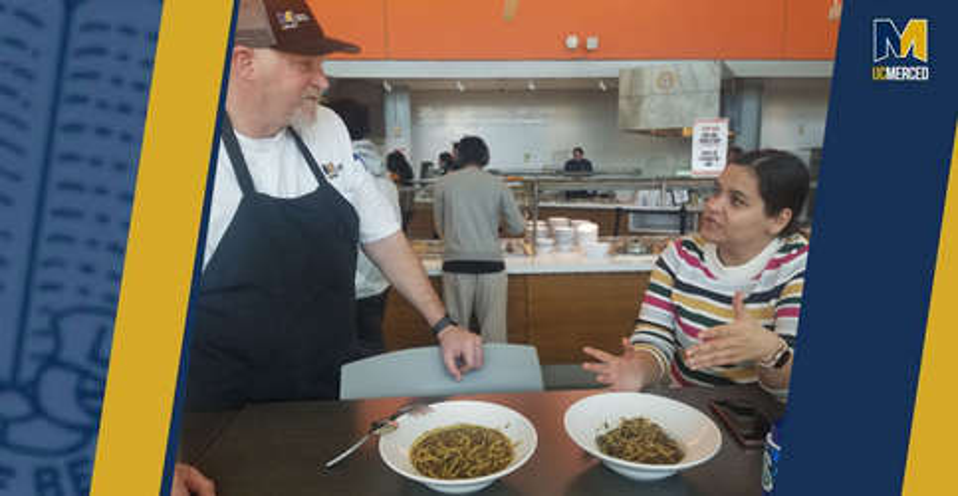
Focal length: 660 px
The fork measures 3 cm across.
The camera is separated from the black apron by 139 cm.
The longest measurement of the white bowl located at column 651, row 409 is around 27 cm.
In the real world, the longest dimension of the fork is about 20 cm.
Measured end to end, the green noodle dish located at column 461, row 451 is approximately 16 cm.
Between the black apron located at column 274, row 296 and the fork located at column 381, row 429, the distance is 43 cm.
